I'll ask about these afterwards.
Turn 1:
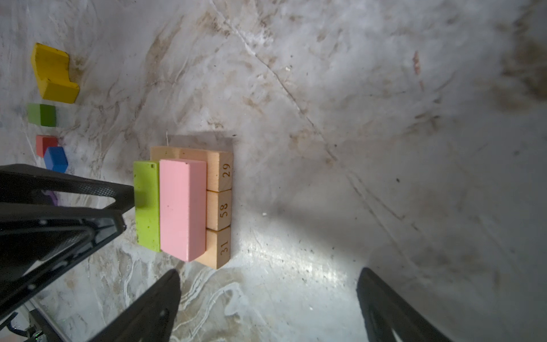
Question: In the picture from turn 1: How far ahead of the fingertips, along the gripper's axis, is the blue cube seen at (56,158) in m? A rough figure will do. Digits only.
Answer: 0.19

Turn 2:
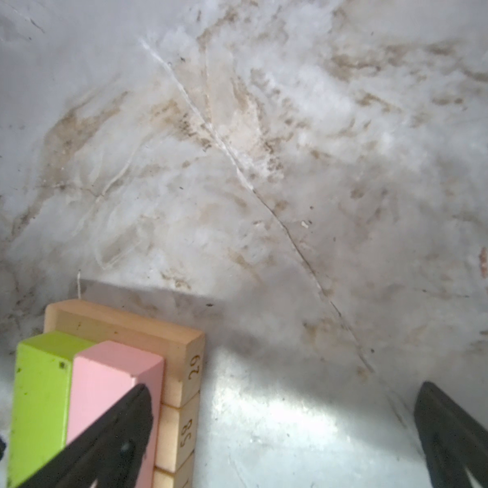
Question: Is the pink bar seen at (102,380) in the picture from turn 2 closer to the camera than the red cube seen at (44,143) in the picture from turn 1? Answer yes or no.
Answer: Yes

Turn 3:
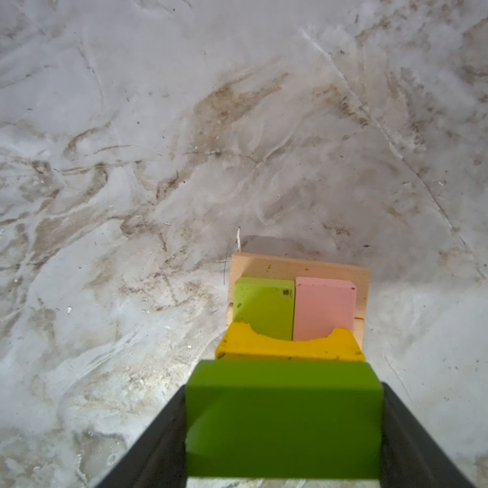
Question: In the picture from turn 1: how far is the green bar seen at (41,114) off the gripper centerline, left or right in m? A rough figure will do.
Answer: left by 0.33

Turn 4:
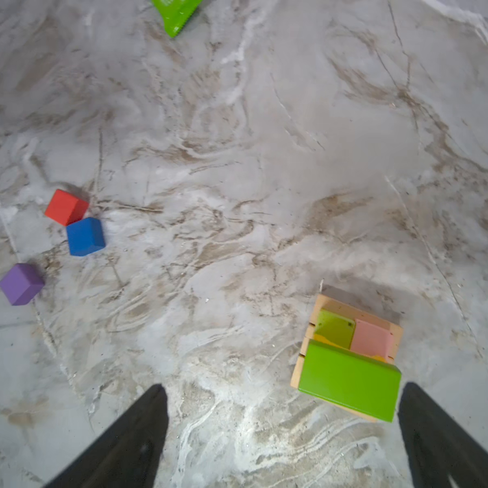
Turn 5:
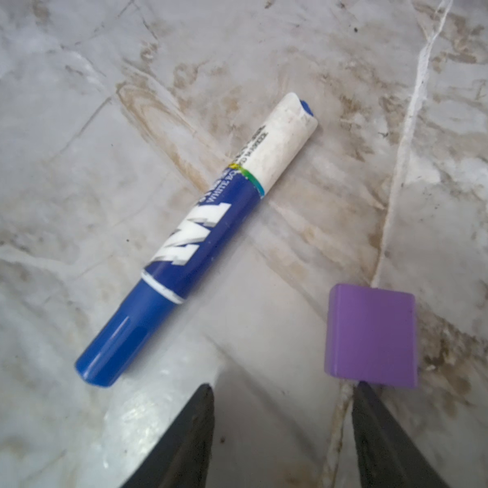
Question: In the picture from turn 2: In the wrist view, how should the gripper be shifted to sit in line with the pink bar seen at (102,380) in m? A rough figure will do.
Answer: left by 0.06, up by 0.00

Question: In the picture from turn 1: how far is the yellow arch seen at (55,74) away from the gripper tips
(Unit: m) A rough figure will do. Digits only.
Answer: 0.35

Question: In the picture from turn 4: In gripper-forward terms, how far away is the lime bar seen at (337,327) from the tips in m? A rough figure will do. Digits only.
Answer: 0.10

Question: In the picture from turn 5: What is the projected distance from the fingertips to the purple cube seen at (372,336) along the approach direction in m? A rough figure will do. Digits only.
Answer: 0.01

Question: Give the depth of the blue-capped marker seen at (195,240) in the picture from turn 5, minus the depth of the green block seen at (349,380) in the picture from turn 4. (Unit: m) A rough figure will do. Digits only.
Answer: -0.07

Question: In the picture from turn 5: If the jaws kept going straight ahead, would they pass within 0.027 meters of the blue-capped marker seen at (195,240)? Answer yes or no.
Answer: No

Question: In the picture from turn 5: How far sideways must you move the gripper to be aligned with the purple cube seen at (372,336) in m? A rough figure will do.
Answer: right by 0.03

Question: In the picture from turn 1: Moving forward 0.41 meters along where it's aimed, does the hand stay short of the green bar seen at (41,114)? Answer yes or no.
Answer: No

